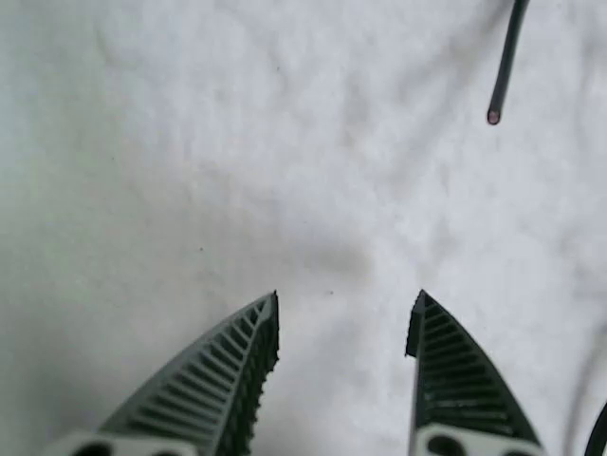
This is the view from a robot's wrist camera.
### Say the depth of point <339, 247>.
About 13.2 centimeters

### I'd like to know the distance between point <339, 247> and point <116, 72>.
About 8.5 centimeters

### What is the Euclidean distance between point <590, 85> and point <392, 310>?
About 8.4 centimeters

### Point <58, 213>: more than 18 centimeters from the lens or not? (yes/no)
No

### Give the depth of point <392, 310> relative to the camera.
About 13.4 centimeters

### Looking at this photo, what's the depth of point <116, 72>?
About 13.0 centimeters

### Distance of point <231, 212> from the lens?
About 13.4 centimeters

